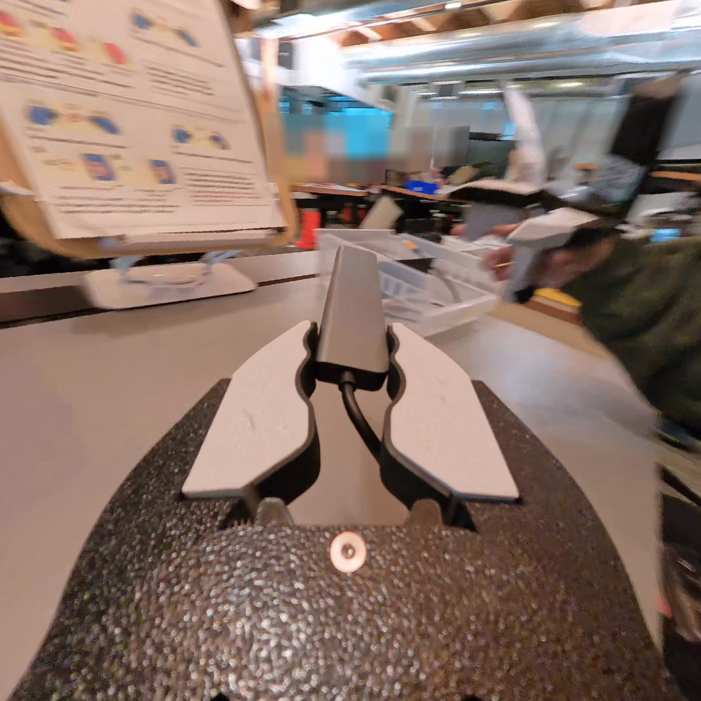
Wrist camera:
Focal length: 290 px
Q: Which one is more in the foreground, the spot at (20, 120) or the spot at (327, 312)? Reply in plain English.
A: The nearer one is the spot at (327, 312).
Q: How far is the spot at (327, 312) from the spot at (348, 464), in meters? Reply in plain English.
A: The distance is about 0.159 meters.
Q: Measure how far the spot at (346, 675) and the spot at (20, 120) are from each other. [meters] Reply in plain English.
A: Around 0.473 meters, point to point.
